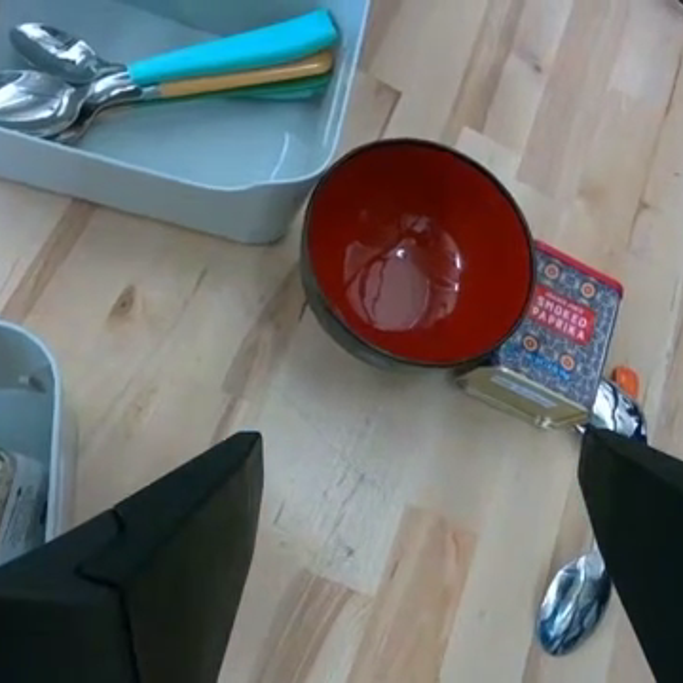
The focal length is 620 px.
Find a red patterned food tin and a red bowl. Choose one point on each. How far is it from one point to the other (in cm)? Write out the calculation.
Red patterned food tin: at (537, 378), depth ≈ 30.5 cm
Red bowl: at (420, 253), depth ≈ 31.8 cm
Offset across the image ≈ 8.6 cm
Depth offset = 31.8 - 30.5 = 1.3 cm
Straight-line distance = √(offset across the image² + depth offset²) = √(8.6² + 1.3²) = 8.7 cm
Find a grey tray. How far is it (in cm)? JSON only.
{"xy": [207, 164], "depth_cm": 33.5}
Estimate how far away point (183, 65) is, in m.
0.314
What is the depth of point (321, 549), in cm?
30.0
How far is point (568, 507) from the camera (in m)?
0.341
